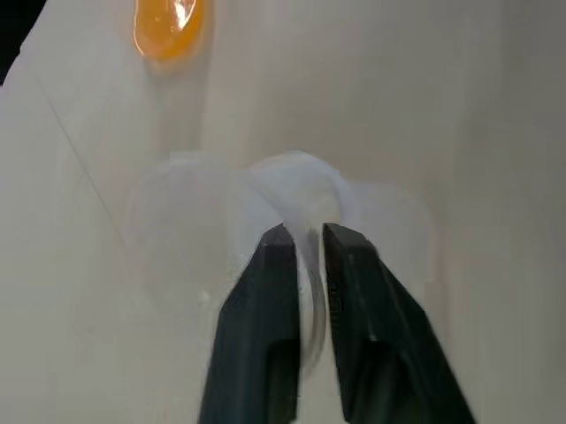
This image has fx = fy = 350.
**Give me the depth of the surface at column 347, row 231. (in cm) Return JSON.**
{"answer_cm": 8.7}

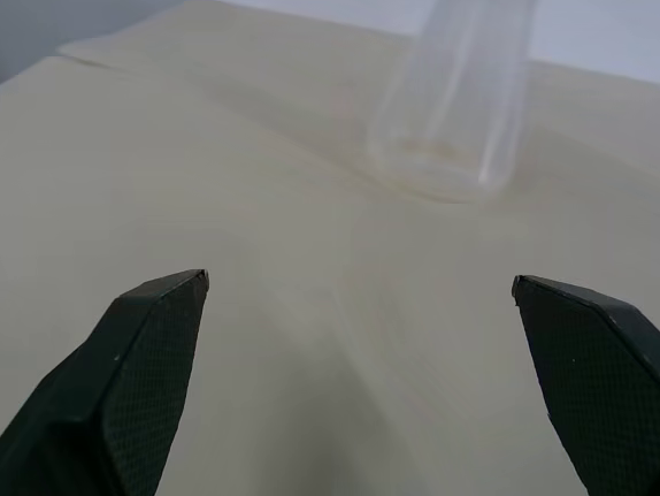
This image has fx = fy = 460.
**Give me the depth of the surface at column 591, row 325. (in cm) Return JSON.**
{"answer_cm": 7.2}

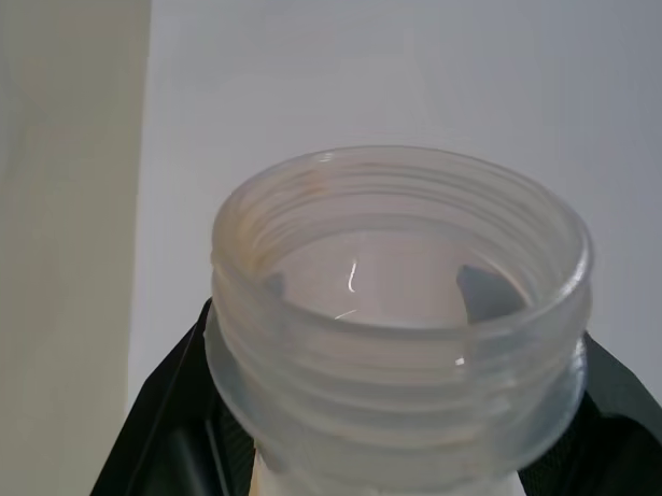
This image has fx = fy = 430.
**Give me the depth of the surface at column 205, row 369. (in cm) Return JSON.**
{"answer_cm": 6.5}

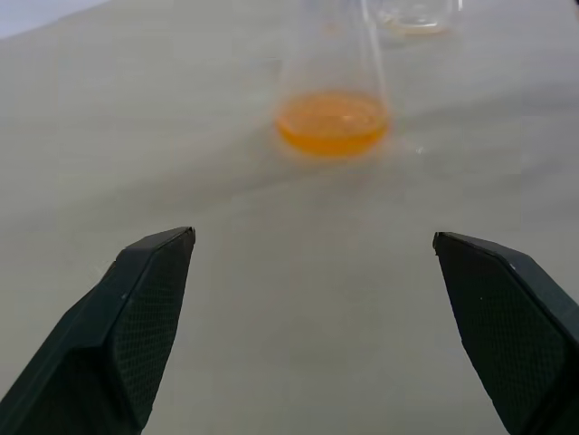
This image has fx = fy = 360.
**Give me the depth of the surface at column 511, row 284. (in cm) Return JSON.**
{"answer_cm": 6.6}

